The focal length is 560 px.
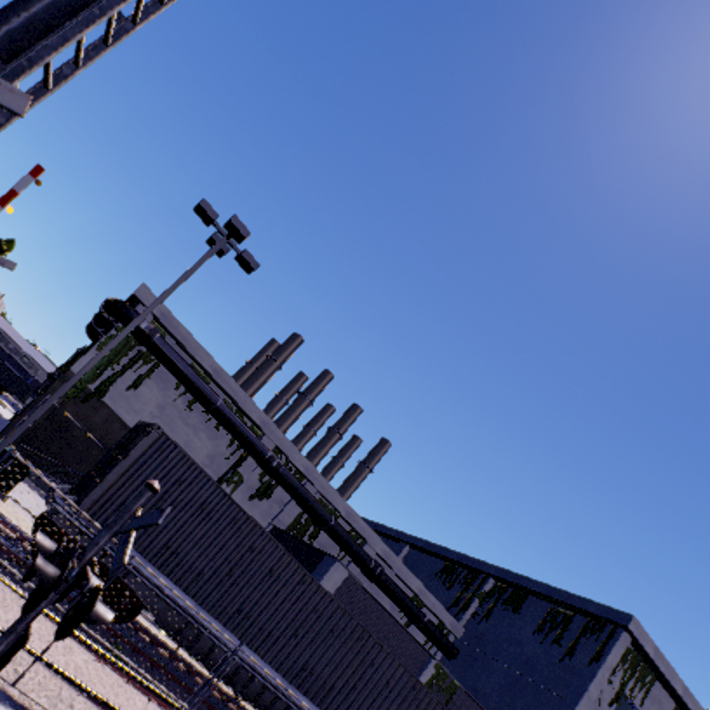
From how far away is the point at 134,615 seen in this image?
38.0 feet

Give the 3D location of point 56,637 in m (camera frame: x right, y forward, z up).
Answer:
(-1.88, 3.10, -1.78)

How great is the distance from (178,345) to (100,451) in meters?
7.09

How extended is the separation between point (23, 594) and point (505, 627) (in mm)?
34932

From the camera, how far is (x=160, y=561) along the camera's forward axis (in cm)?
1191

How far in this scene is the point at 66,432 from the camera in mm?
26598

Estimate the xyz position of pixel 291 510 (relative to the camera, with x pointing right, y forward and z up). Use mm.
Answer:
(-3874, 32238, -9468)

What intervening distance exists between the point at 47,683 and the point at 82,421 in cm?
2280

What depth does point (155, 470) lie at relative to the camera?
1203 cm

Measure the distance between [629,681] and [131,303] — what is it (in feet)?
117

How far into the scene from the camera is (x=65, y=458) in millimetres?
26429

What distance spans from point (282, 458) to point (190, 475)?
798 inches

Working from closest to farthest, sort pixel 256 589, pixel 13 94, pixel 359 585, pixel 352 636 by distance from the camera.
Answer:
pixel 13 94 < pixel 256 589 < pixel 352 636 < pixel 359 585

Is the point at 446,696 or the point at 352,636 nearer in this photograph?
the point at 352,636

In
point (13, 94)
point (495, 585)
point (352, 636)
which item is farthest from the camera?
point (495, 585)

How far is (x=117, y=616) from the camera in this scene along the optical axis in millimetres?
11434

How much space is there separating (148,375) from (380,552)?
59.5 feet

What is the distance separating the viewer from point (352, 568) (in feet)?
112

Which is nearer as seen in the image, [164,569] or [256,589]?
[164,569]

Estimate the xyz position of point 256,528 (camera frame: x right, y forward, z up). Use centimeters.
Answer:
(-245, 1315, -433)

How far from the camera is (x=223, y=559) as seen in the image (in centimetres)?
1267

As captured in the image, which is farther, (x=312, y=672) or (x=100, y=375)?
(x=100, y=375)

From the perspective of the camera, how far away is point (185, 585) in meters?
12.1
